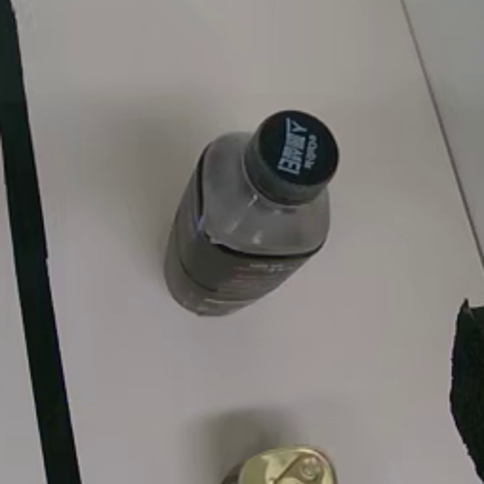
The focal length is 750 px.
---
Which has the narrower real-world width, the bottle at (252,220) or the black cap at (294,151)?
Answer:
The black cap
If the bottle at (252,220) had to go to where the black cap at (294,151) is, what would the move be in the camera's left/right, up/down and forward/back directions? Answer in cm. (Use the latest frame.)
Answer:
Right 1.8 cm, up 2.9 cm and back 2.1 cm
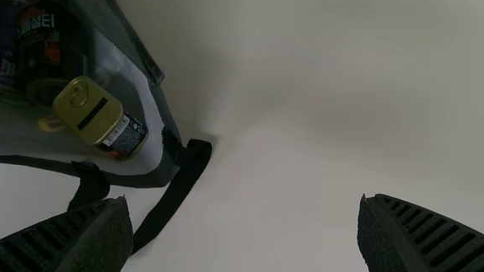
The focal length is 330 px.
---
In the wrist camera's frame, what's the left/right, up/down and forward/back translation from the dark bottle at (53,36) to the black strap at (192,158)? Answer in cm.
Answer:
Right 17.5 cm, down 14.8 cm and back 3.9 cm
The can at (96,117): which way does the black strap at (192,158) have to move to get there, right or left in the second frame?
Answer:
Left
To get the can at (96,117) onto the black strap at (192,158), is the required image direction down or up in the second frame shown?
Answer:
Down
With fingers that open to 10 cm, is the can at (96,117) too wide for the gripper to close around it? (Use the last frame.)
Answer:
No
